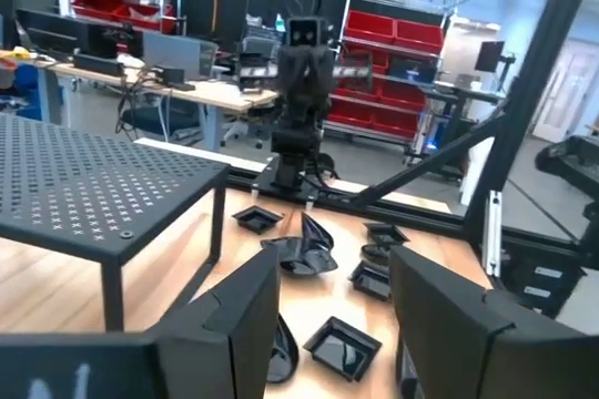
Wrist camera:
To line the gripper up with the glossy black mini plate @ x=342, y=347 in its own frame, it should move 3 cm to the right and 21 cm down.
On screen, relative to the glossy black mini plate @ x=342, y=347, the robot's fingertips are higher.
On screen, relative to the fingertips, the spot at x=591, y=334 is lower.
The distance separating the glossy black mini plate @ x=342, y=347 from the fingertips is 29 cm.
